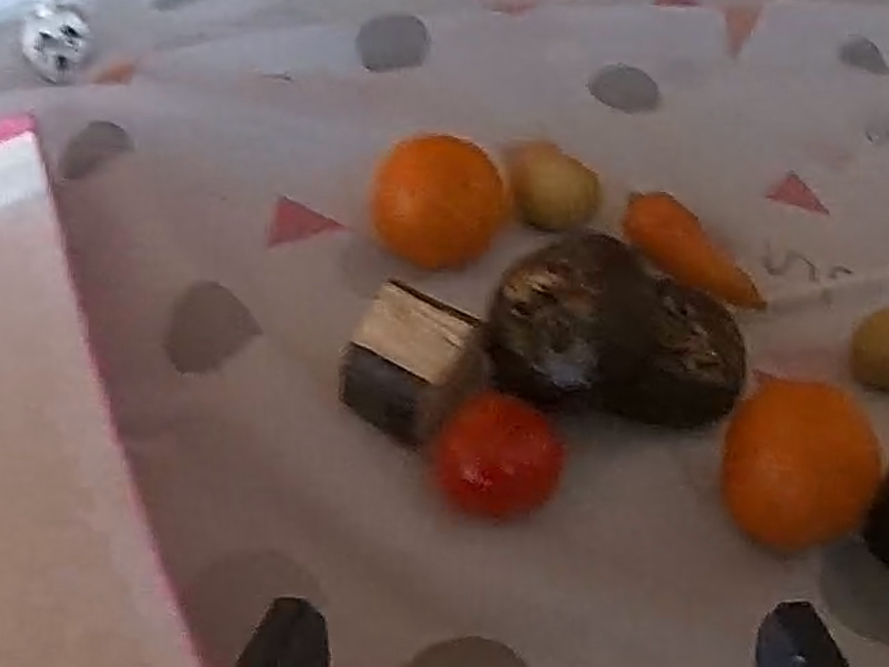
<question>If a scanner read this picture from top to bottom, which of the red tomato at (496, 452) or the carrot would get scanned first?
Options: the carrot | the red tomato</question>
<answer>the carrot</answer>
<question>Is it true that the carrot is anywhere but the right half of the image?
Options: yes | no</question>
<answer>no</answer>
<question>Which side should I shove the carrot from, left or right, so it slides out of the frame across the closer side edge?
Options: right | left</question>
<answer>left</answer>
<question>If a gradient fades the image to black at its bottom edge, which of the red tomato at (496, 452) or the carrot would be dimmed more?
Options: the red tomato | the carrot</question>
<answer>the red tomato</answer>
